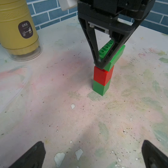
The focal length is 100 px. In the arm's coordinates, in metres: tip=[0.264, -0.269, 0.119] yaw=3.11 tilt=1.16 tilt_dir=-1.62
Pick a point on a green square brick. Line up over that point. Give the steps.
Green square brick: pixel (100, 88)
Going straight down, the gripper lands at: (90, 157)
Offset right in the image ~ 0.022 m
Offset up in the image ~ 0.125 m
Image right, in the arm's axes = (cos(yaw), sin(yaw)) = (cos(3.11), sin(3.11)) = (-1.000, 0.032)
Image up, in the arm's axes = (-sin(yaw), cos(yaw)) = (-0.032, -1.000)
Move = offset right * image right + offset up * image up = 0.022 * (-1.000, 0.032) + 0.125 * (-0.032, -1.000) = (-0.026, -0.124) m
Target = tip + move = (0.264, -0.269) + (-0.026, -0.124) = (0.238, -0.393) m
Length of the move = sqrt((-0.026)**2 + (-0.124)**2) = 0.127 m
Already lined up (within 0.02 m)? 0.127 >= 0.02, so no
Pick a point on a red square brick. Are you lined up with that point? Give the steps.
Red square brick: pixel (102, 76)
Going straight down, the gripper lands at: (90, 157)
Offset right in the image ~ 0.021 m
Offset up in the image ~ 0.124 m
Image right, in the arm's axes = (cos(yaw), sin(yaw)) = (cos(3.11), sin(3.11)) = (-1.000, 0.032)
Image up, in the arm's axes = (-sin(yaw), cos(yaw)) = (-0.032, -1.000)
Move = offset right * image right + offset up * image up = 0.021 * (-1.000, 0.032) + 0.124 * (-0.032, -1.000) = (-0.025, -0.123) m
Target = tip + move = (0.264, -0.269) + (-0.025, -0.123) = (0.239, -0.392) m
Length of the move = sqrt((-0.025)**2 + (-0.123)**2) = 0.126 m
Lined up (within 0.02 m)? 0.126 >= 0.02, so no
